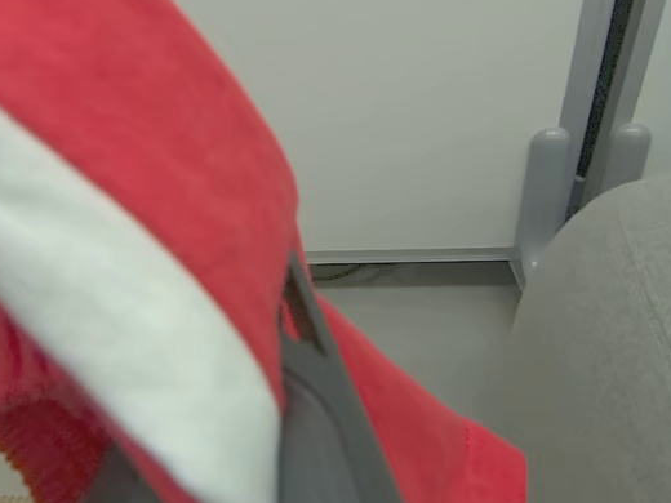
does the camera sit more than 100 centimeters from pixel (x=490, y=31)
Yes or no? No.
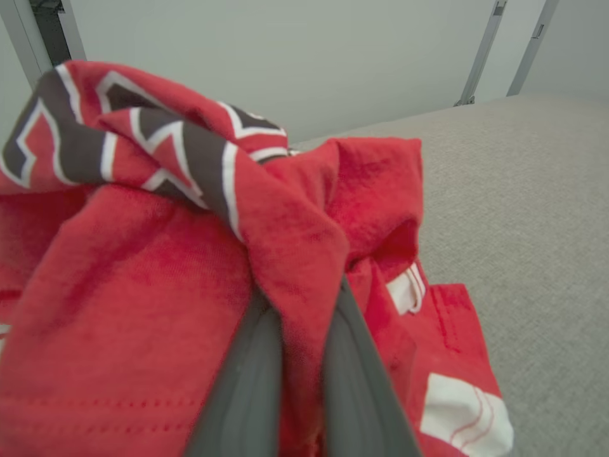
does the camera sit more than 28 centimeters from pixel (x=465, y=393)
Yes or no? No.
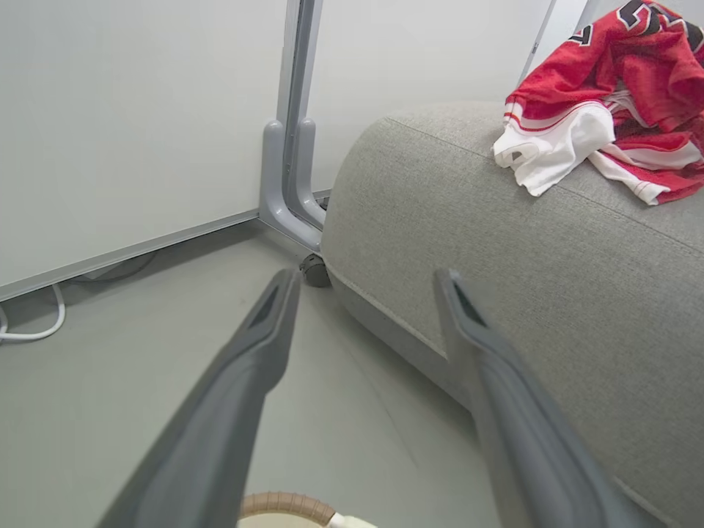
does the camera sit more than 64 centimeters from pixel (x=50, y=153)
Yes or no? No.
